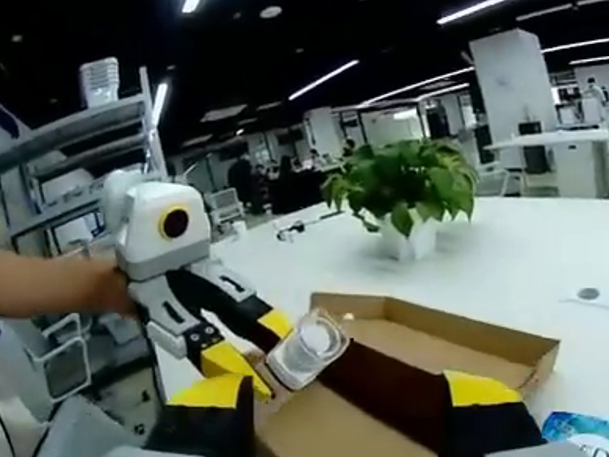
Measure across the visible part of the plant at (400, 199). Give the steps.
Physical size ≈ 19.6 cm
Endpoints: (396, 143), (403, 234)
Size in pixels = √((403 − 396)² + (234 − 143)²) = 91 px
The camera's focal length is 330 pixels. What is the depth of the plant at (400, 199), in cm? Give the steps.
Depth = focal length × physical size ÷ size in pixels = 330 × 19.6 ÷ 91 = 71.1 cm
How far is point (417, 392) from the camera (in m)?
0.296
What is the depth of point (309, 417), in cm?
36.7
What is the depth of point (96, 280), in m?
0.240
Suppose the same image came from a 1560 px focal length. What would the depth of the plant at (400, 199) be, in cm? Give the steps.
Depth = focal length × physical size ÷ size in pixels = 1560 × 19.6 ÷ 91 = 336.0 cm
